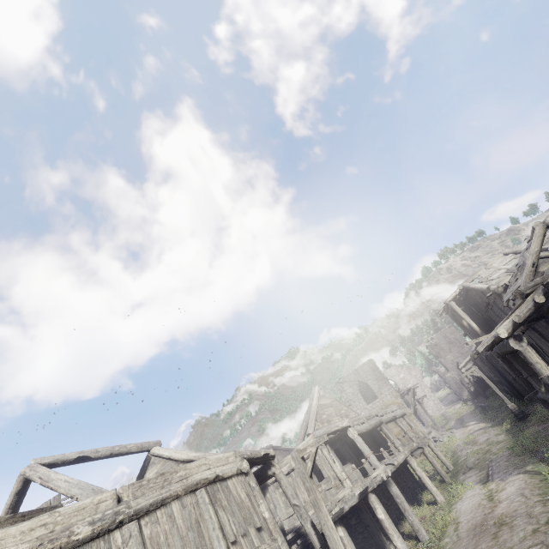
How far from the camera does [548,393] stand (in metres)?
11.1

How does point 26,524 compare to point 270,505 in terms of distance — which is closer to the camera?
point 26,524

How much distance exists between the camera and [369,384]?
3412 cm

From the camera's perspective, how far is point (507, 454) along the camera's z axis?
52.8ft

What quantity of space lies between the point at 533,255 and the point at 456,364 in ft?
146

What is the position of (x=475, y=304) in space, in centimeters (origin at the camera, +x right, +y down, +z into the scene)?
(2072, 305, 2828)

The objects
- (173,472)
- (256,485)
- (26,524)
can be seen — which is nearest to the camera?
(26,524)

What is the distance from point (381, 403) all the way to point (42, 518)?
33740 millimetres

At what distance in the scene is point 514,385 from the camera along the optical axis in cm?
2819

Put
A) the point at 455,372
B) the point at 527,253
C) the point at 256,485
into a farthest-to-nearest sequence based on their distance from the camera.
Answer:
the point at 455,372 > the point at 527,253 > the point at 256,485

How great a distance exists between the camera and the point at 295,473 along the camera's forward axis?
16.4 m

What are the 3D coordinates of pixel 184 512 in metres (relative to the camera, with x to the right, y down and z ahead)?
(-2.61, 6.86, 7.91)

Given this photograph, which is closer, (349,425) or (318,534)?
(318,534)

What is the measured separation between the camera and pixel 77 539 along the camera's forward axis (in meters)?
5.94

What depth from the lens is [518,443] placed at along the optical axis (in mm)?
15234

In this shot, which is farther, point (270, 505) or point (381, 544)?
point (270, 505)

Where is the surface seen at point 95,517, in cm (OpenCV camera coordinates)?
(-419, 570, 644)

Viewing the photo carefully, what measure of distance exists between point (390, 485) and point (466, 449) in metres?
15.3

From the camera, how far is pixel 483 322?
96.1 feet

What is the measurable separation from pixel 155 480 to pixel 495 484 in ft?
49.7

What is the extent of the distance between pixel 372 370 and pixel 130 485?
32316mm

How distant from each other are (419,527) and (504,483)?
4.27 m

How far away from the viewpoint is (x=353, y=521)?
13797mm
